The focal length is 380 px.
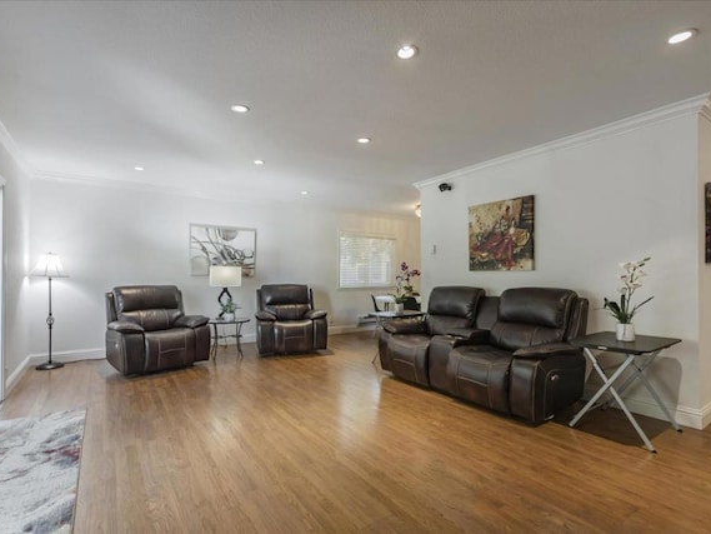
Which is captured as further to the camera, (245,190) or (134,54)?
(245,190)

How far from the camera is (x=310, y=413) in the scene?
318 centimetres

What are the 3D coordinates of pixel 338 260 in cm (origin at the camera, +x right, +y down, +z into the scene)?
(-34, -12, 733)

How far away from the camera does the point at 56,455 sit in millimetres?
2377

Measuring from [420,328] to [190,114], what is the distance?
3.18m

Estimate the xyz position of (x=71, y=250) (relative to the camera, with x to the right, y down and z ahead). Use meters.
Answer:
(-3.79, -0.22, 4.95)

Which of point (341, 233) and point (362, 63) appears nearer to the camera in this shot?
point (362, 63)

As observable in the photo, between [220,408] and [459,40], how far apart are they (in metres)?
3.24

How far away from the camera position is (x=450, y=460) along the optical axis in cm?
240

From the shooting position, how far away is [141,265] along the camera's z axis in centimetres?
543

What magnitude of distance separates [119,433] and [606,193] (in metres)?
4.44

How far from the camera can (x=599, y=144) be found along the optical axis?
3471 mm

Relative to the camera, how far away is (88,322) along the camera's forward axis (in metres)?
5.05

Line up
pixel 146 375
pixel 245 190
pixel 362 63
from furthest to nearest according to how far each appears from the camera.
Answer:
pixel 245 190 → pixel 146 375 → pixel 362 63

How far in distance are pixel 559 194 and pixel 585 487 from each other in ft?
8.69

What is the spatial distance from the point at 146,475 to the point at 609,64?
12.1 ft

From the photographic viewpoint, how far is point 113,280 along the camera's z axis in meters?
5.22

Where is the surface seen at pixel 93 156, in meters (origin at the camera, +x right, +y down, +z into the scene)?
(-2.91, -1.22, 4.11)

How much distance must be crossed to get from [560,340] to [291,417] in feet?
7.71

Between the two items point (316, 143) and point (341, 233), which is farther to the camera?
point (341, 233)

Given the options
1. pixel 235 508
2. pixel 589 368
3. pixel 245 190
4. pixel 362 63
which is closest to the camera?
pixel 235 508

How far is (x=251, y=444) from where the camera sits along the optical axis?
8.48 feet

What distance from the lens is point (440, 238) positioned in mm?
5042
